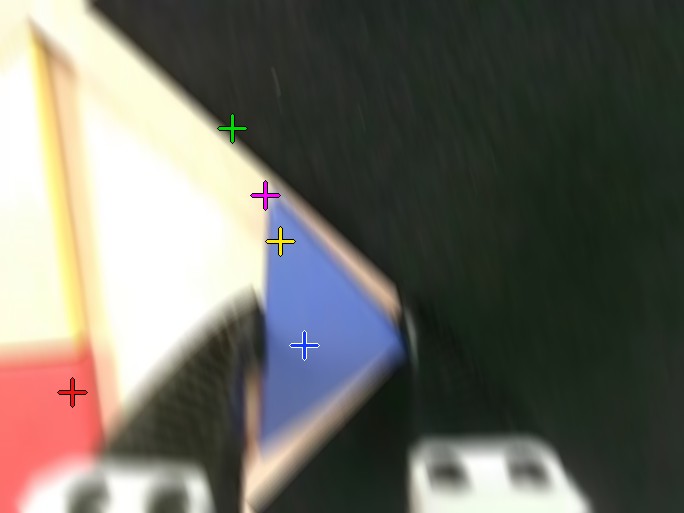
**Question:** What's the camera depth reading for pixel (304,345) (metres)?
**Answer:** 0.12 meters.

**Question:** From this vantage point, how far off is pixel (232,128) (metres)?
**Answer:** 0.12 meters.

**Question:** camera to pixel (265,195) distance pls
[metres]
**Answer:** 0.12 meters.

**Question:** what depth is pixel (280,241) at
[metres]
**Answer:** 0.11 meters.

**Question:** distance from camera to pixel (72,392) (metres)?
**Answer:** 0.12 meters.

